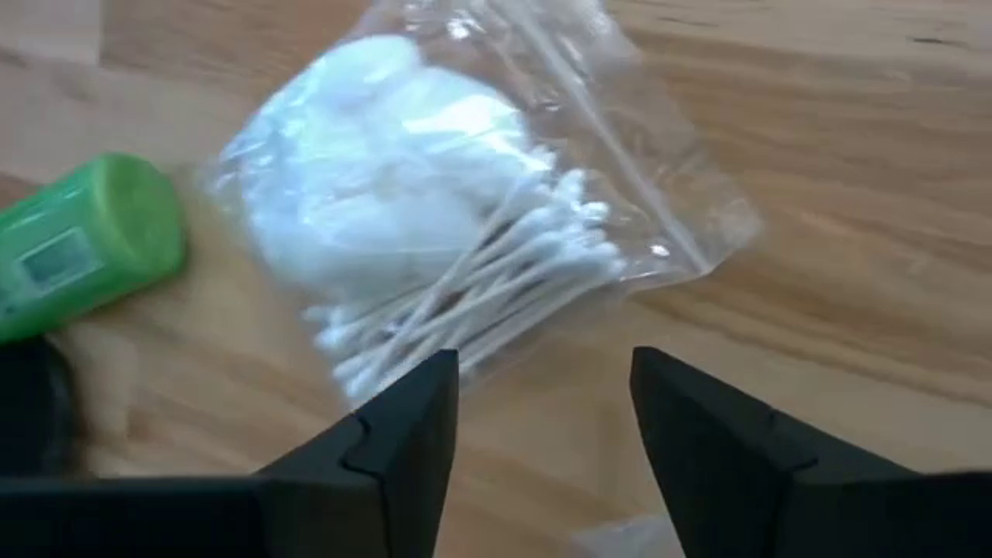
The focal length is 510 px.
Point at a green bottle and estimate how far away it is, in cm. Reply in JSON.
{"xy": [78, 247], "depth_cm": 14.4}
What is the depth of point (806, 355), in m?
0.115
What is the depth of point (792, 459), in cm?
6.1
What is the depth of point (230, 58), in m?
0.155
